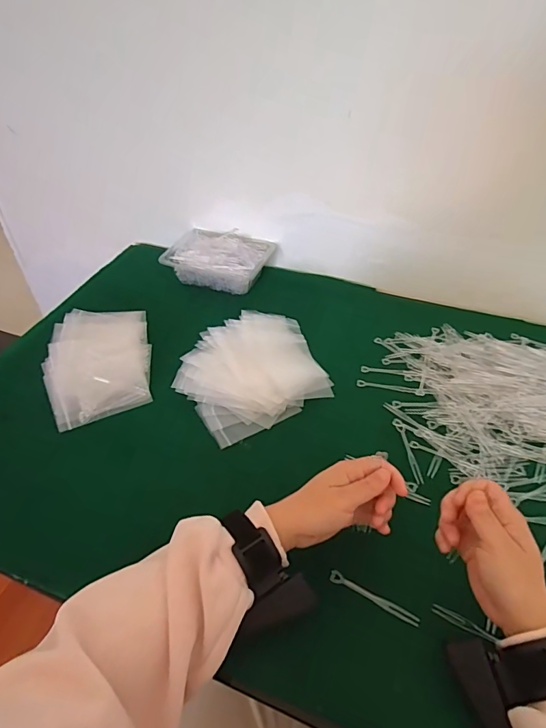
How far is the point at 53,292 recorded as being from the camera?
46.35 inches

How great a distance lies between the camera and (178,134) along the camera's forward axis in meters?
1.09

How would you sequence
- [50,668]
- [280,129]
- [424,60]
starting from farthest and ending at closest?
1. [280,129]
2. [424,60]
3. [50,668]

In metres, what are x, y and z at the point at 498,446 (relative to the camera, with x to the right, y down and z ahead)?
(0.271, 0.099, 0.537)

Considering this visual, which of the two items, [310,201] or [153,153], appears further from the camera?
[153,153]

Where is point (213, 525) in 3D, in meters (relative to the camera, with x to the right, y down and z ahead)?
(-0.052, 0.142, 0.392)

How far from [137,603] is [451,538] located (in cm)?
27.7

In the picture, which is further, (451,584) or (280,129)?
(280,129)

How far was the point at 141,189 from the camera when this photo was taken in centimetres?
115.9

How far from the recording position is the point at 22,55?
2.700 ft

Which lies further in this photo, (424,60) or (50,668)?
(424,60)

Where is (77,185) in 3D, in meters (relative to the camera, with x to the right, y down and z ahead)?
(-0.468, -0.427, 1.068)

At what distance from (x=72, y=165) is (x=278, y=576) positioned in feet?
3.35

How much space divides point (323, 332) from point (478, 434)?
0.26 meters

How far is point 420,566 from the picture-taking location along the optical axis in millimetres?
499

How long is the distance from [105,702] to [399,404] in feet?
1.45

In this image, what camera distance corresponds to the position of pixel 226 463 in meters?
0.54

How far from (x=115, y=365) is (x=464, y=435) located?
18.47 inches

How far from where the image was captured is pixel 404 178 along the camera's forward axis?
2.846 ft

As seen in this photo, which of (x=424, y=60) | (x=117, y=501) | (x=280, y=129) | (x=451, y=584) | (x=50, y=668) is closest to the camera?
(x=50, y=668)

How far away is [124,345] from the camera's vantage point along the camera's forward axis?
64.7cm

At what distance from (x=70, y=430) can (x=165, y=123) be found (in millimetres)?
836

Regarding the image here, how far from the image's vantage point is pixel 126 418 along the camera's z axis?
0.58 metres
